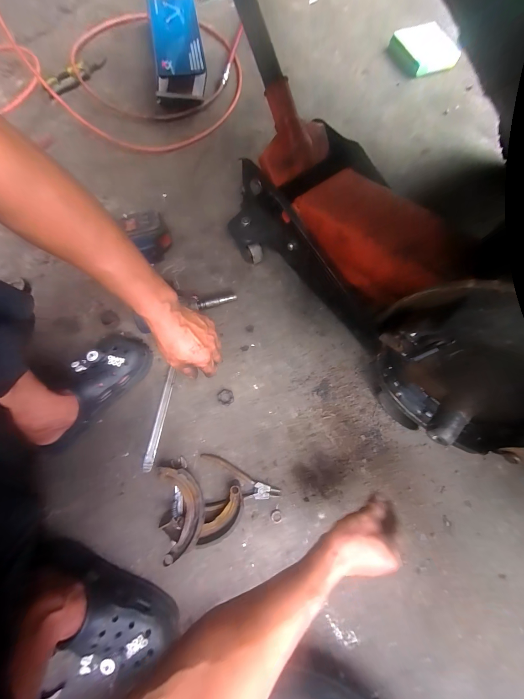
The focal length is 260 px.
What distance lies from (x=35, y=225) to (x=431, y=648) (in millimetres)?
790

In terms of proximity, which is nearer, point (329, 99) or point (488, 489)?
point (488, 489)

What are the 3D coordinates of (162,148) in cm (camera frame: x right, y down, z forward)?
(-25.5, -51.5, 65.8)

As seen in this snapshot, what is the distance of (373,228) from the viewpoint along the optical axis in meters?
0.40

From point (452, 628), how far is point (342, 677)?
211 mm

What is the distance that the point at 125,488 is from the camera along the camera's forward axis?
46.4 cm

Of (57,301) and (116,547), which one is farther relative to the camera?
(57,301)

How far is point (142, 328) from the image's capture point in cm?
50.6

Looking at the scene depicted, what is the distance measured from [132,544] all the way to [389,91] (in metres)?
1.26

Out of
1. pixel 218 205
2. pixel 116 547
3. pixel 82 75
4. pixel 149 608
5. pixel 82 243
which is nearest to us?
pixel 82 243

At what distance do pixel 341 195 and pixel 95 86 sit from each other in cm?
84.0

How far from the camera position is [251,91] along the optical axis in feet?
2.35

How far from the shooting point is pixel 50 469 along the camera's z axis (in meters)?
0.47

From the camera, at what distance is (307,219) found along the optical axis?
437 mm

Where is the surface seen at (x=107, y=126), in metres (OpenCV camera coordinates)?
(-0.410, -0.588, 0.679)

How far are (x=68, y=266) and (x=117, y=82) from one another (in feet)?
2.08

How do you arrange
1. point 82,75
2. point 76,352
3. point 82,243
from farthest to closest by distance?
point 82,75 > point 76,352 > point 82,243

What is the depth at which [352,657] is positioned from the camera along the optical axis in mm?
418

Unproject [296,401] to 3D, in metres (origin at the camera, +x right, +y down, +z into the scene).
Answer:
(0.069, 0.104, 0.516)

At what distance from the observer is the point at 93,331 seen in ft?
1.75

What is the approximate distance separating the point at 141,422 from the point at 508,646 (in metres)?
0.74

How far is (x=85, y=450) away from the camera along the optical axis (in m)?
0.48

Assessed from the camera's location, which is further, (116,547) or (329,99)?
(329,99)
